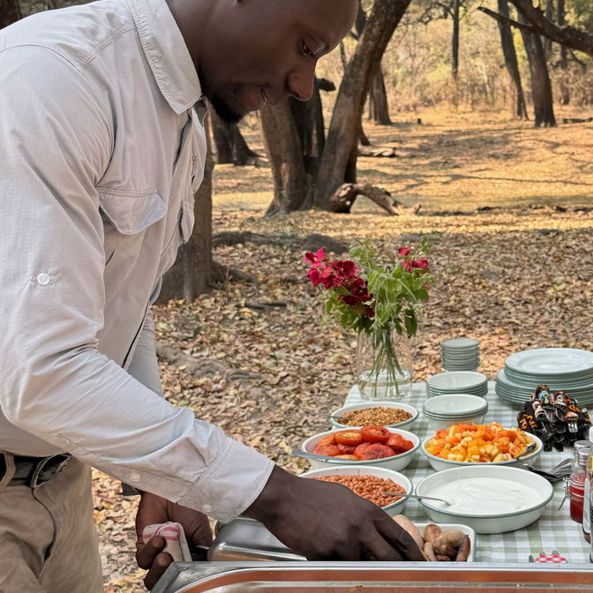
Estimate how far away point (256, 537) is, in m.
1.31
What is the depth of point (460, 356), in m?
3.02
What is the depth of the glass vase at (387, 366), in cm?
292.2
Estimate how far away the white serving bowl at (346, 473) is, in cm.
210.2
